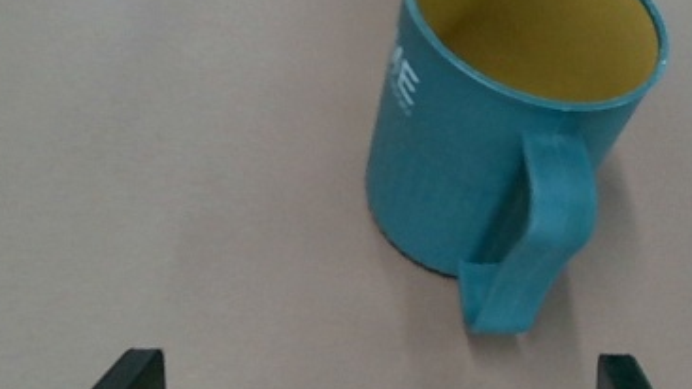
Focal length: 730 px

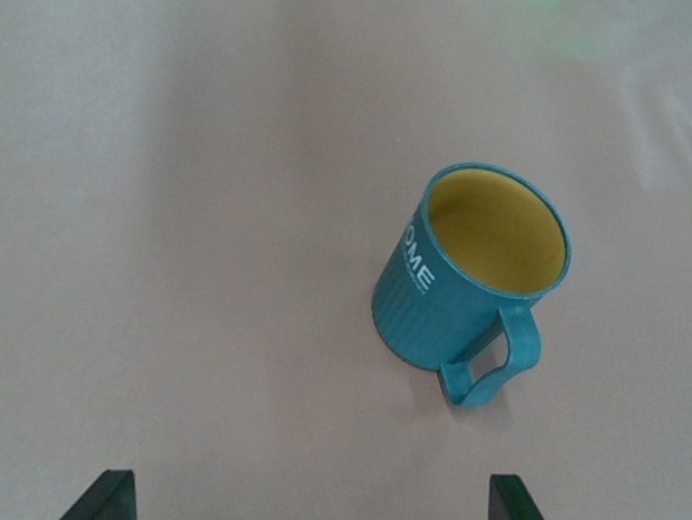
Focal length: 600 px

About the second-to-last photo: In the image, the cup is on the right.
